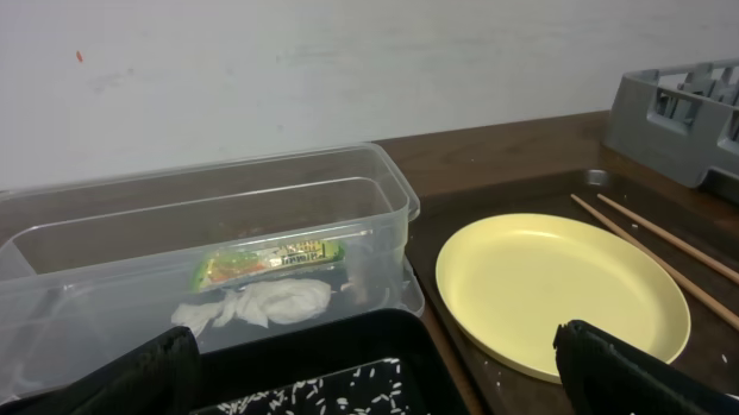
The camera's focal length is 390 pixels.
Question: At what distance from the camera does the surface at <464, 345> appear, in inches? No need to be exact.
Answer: 11

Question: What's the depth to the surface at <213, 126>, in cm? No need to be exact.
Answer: 56

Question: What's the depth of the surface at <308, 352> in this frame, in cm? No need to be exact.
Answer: 26

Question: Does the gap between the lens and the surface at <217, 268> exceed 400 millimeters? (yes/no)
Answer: No

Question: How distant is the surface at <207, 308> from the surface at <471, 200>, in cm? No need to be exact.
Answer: 30

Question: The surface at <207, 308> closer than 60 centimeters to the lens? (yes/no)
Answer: Yes

